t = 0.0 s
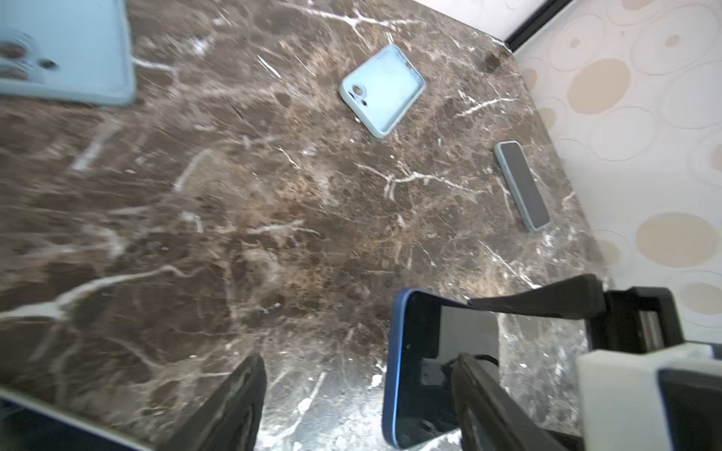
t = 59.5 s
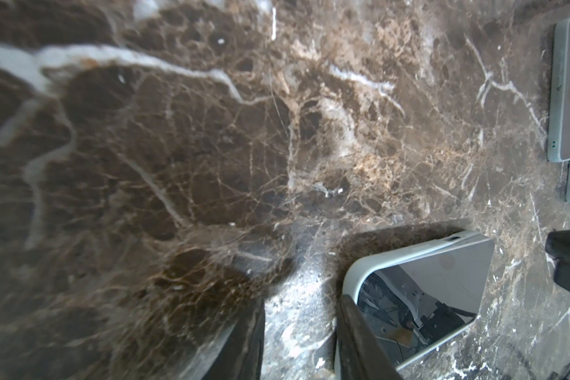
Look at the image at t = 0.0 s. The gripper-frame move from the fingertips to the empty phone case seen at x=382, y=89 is 3.8 centimeters right, 8.8 centimeters up and 30.7 centimeters forward.
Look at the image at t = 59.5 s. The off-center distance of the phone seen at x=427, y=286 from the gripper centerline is 8.7 centimeters right.
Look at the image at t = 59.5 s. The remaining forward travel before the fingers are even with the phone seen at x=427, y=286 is 4.0 centimeters.
